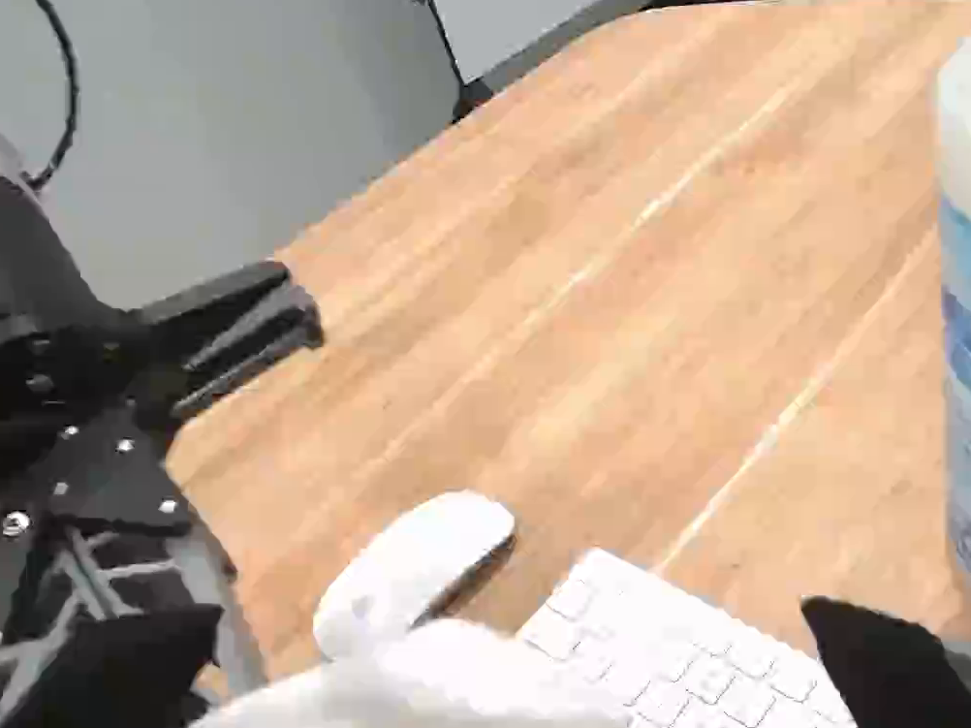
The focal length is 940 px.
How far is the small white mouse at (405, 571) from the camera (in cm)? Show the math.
Real span: about 11.2 cm
Opposite edges: (320, 650), (486, 498)
Span in pixels = sqrt((486 - 320)^2 + (650 - 498)^2) = 225 px
Depth = focal length * real span / span in pixels = 940 * 11.2 / 225 = 46.8 cm
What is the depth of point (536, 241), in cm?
69.8
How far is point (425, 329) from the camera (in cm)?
65.0
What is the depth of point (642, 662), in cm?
38.6
